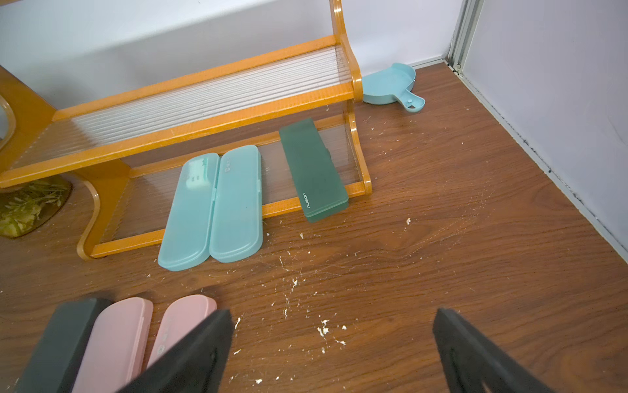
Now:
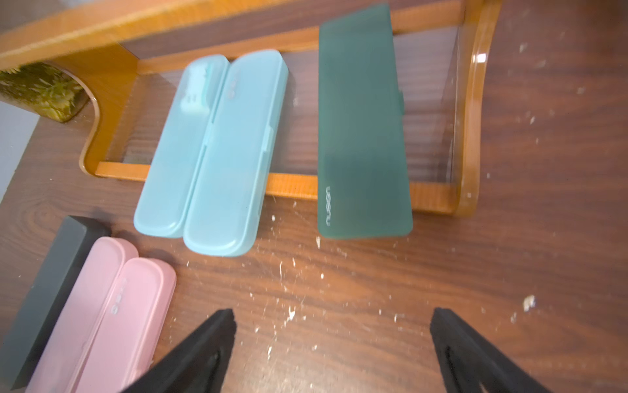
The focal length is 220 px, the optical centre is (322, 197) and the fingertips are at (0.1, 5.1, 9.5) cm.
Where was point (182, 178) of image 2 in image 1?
[199, 223]
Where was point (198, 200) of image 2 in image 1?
[217, 230]
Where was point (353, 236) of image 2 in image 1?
[323, 211]
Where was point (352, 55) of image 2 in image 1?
[299, 139]
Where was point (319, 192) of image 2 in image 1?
[299, 198]
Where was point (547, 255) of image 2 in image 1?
[408, 200]
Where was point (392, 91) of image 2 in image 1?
[323, 149]
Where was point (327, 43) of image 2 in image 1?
[285, 136]
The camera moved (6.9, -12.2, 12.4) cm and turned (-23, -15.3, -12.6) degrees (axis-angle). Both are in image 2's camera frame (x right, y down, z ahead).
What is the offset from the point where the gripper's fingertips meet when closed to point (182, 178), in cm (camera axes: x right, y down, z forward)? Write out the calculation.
Same point in image 1: (199, 223)
Lens distortion: small
Without the rotation = (199, 223) rotated by (23, 15.3, 12.6) degrees = (270, 115)
Parallax in x = 270 − 182 = 88 px
Pixels from centre = 270 − 322 = -52 px
Depth = (focal length × move right − pixels from centre × move ahead) / parallax = (220 × 6.9 − (-52) × 12.4) / 88 = (1518 − (-644.8)) / 88 = 2162.8 / 88 = 24.6 cm
Right of the camera ≈ -15.8 cm
Down from the camera ≈ -2.0 cm
From the fingertips = (right, down, depth) − fingertips = (-15.8, -2.0, 24.6) − (0.1, 5.1, 9.5) = (-15.9, -7.1, 15.1) cm
Between the fingers? no
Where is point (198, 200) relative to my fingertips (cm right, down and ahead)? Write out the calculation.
Same point in image 1: (217, 230)
Lens distortion: small
Without the rotation = (217, 230) rotated by (23, 15.3, 12.6) degrees = (285, 125)
Parallax in x = 285 − 198 = 87 px
Pixels from centre = 285 − 322 = -37 px
Depth = (focal length × move right − pixels from centre × move ahead) / parallax = (220 × 6.9 − (-37) × 12.4) / 87 = (1518 − (-458.8)) / 87 = 1976.8 / 87 = 22.7 cm
Right of the camera = (x − centre x) × depth / focal length = (198 − 322) × 22.7 / 220 = -12.8 cm
Down from the camera = (y − centre y) × depth / focal length = (200 − 197) × 22.7 / 220 = 0.3 cm
From the fingertips = (right, down, depth) − fingertips = (-12.8, 0.3, 22.7) − (0.1, 5.1, 9.5) = (-12.9, -4.8, 13.2) cm
Between the fingers? no
